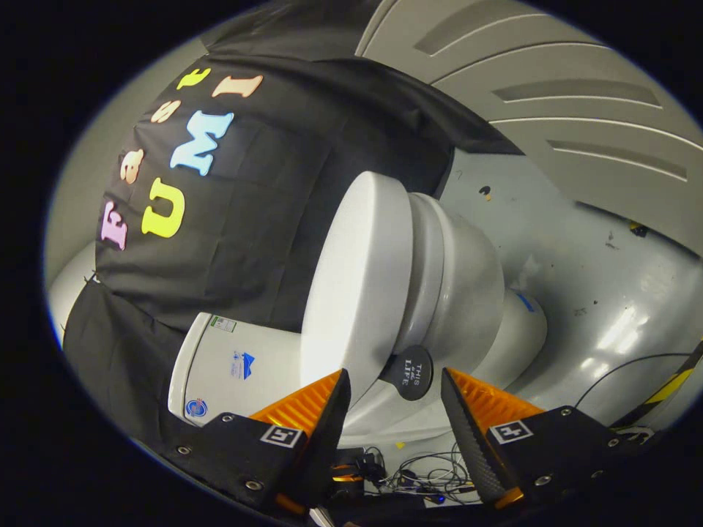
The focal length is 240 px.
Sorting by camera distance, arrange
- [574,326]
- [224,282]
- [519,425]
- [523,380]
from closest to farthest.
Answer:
[519,425]
[574,326]
[523,380]
[224,282]

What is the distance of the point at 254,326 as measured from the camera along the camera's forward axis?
20.40 inches

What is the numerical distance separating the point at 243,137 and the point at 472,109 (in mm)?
1019

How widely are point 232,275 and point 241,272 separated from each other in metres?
0.053

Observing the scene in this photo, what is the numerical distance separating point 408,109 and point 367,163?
1.211 feet

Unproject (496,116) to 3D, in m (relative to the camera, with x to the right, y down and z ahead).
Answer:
(0.194, -0.258, 0.240)

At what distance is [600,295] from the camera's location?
0.941 ft

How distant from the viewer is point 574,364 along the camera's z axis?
0.291m

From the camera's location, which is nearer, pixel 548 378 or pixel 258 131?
pixel 548 378

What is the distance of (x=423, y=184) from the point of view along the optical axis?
1.041 metres

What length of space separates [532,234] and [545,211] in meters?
0.085

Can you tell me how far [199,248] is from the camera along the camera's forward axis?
1.032m

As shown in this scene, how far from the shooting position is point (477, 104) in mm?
234

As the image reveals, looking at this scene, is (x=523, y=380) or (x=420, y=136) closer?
(x=523, y=380)

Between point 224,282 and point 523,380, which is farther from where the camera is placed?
point 224,282

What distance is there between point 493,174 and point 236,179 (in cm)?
105.5

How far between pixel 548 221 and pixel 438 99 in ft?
2.450

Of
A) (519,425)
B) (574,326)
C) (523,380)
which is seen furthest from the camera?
(523,380)

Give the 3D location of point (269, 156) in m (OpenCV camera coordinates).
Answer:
(-0.387, -0.542, 0.933)

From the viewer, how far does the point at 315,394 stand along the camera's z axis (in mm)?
110

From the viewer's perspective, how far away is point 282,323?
1.201 meters

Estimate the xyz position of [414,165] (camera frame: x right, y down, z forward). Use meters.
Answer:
(0.273, -0.531, 1.004)

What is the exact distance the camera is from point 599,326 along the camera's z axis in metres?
0.268
